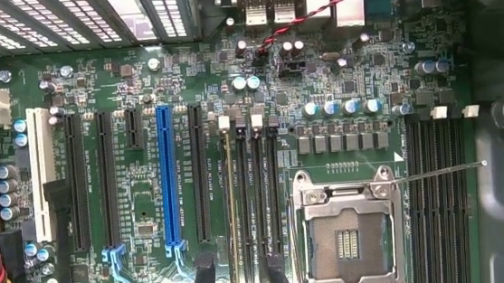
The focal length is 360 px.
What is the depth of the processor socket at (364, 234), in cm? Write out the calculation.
True span ≈ 6.7 cm
Edge pixels: (305, 238), (403, 232)
Span in the image = √((403 - 305)² + (238 - 232)²) = 98 px
Depth = focal length × true span / span in the image = 360 × 6.7 / 98 = 24.6 cm
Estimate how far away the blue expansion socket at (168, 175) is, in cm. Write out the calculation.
True span ≈ 9.2 cm
Edge pixels: (163, 105), (174, 246)
Span in the image = √((174 - 163)² + (246 - 105)²) = 141 px
Depth = focal length × true span / span in the image = 360 × 9.2 / 141 = 23.5 cm
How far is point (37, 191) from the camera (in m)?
0.226
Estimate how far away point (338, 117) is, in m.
0.240
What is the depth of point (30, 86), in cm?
23.9
